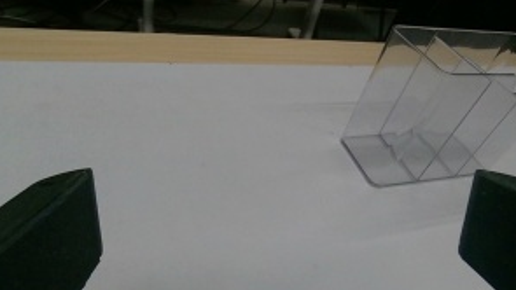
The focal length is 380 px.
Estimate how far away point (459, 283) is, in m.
0.251
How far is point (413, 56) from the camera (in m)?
0.256
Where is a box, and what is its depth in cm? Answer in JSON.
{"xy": [445, 105], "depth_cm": 26.0}
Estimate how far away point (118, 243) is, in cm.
21.9
